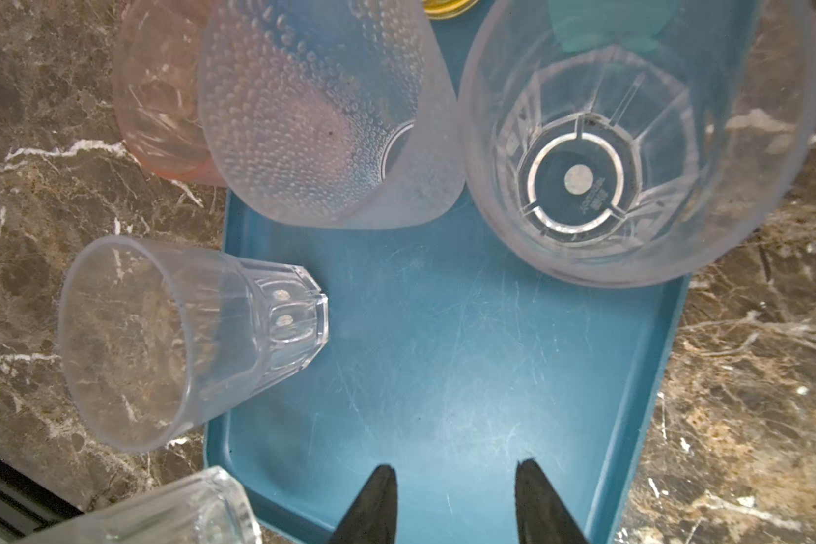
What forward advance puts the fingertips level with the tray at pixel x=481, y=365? roughly 90 mm
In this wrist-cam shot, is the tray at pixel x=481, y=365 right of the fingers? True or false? true
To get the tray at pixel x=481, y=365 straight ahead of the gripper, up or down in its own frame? down
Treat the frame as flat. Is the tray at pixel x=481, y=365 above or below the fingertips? above
